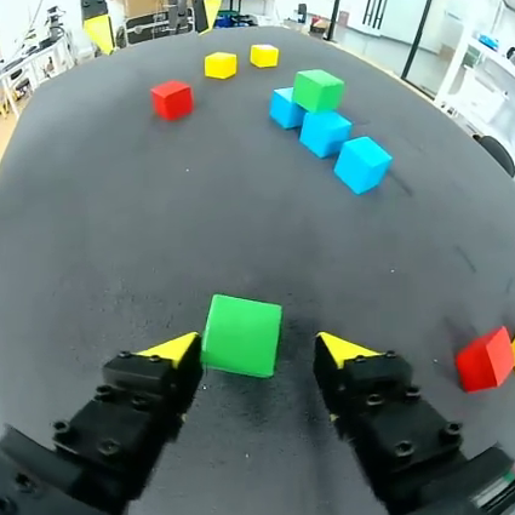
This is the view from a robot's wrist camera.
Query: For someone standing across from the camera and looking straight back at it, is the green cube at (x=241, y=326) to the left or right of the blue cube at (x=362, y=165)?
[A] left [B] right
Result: B
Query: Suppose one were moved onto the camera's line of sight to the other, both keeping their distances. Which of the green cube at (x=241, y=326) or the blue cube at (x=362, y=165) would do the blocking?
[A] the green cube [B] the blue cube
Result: A
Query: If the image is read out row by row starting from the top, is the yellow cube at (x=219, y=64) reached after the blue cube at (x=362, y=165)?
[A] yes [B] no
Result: B
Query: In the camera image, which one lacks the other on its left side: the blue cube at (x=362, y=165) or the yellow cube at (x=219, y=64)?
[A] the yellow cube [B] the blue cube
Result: A
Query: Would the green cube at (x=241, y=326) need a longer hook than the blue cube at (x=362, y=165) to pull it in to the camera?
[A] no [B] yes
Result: A
